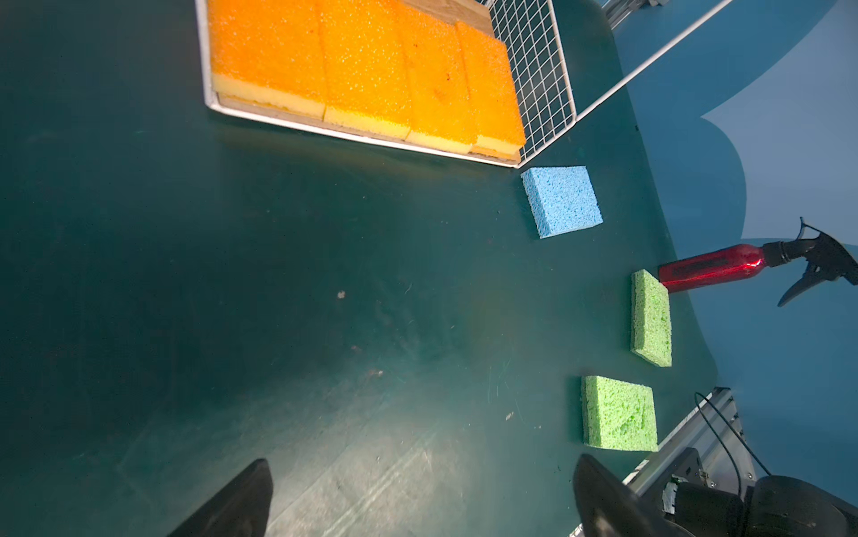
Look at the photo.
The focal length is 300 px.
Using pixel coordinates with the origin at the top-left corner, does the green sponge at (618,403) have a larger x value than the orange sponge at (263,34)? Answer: Yes.
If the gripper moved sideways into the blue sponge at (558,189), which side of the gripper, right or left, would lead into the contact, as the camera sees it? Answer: Right.
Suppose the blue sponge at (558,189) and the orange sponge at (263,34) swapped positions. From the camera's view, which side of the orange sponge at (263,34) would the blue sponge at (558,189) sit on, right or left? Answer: Left.
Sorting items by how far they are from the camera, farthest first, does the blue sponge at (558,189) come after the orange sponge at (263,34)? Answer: No.
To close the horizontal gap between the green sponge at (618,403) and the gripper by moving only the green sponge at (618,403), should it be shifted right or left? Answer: Left.
